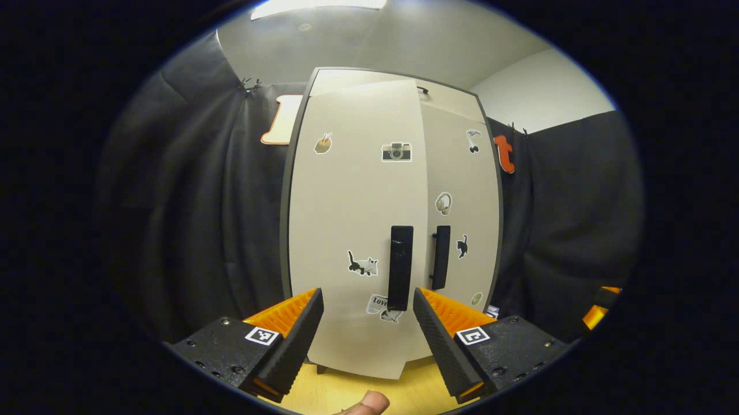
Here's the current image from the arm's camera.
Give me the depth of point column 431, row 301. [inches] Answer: 4.6
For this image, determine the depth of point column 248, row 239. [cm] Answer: 61.0
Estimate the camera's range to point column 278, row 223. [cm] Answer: 64.0
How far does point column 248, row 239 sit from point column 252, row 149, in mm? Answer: 419
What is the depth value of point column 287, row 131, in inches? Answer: 25.1
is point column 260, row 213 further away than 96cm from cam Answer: No
